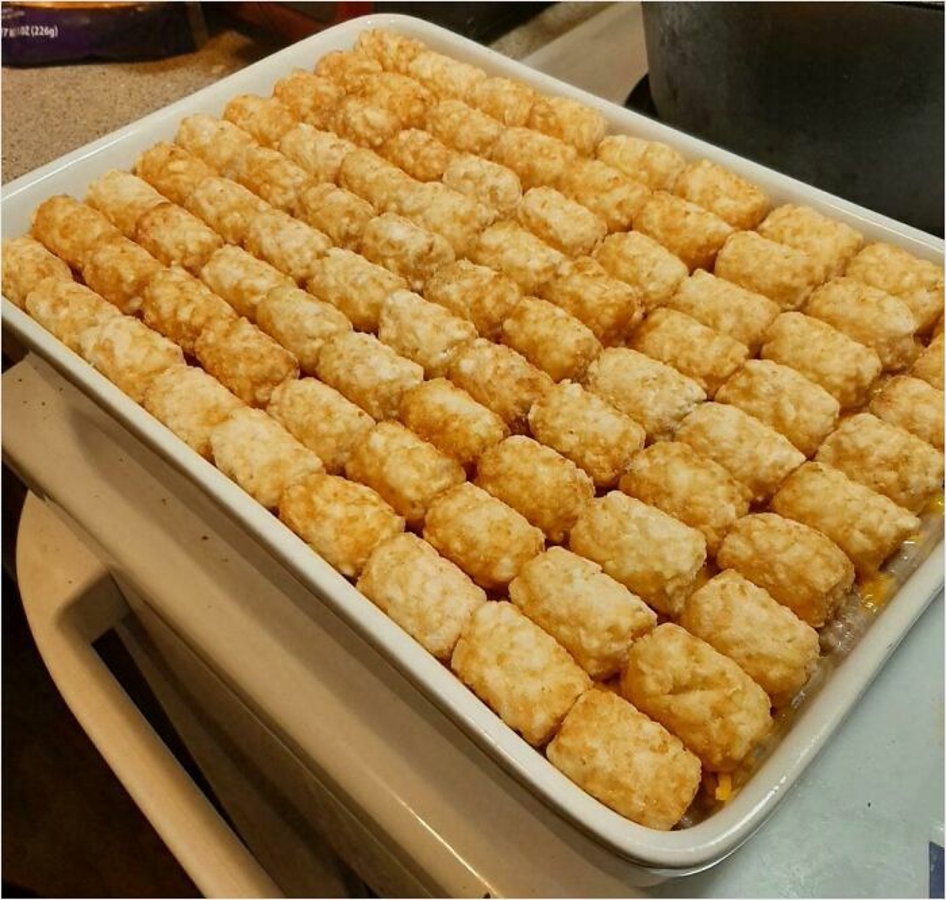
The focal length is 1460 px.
From the lens, the tater tot at [626, 761] is about 28 centimeters away.
The estimated depth of pixel [704, 600] from the camera is 30 centimeters.
Depth-wise, of pixel [89, 353] and pixel [527, 769], the nearer is pixel [527, 769].
The depth of pixel [238, 556] is 34 centimeters.
